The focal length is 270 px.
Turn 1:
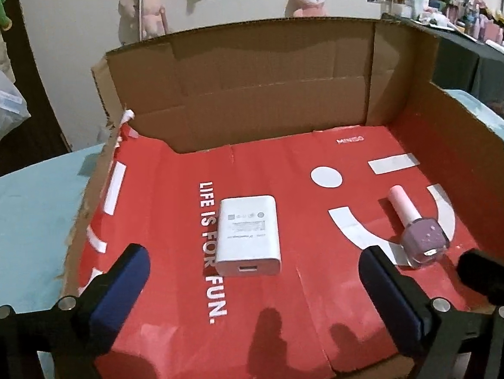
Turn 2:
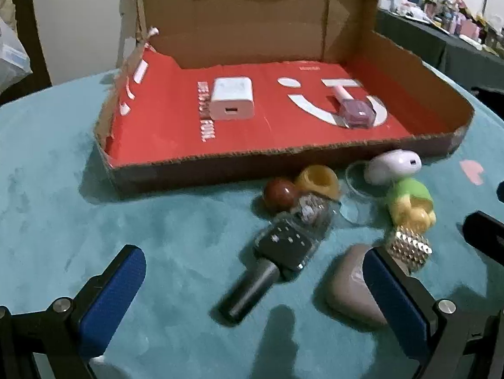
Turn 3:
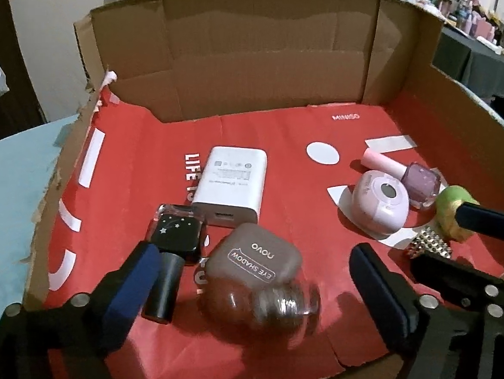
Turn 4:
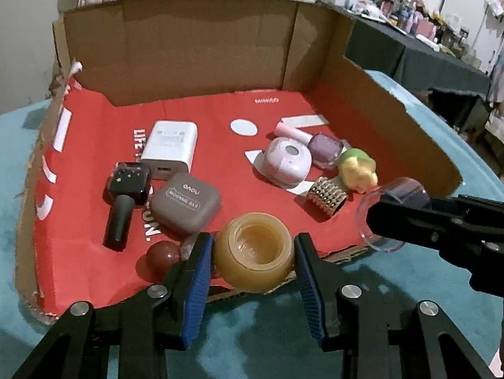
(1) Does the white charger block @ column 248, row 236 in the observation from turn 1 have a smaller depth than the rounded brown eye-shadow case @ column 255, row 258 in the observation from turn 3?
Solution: no
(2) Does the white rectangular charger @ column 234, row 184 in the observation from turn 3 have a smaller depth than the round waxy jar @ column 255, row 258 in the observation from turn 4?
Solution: no
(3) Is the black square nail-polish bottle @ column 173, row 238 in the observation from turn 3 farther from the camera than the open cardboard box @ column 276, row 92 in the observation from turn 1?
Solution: no
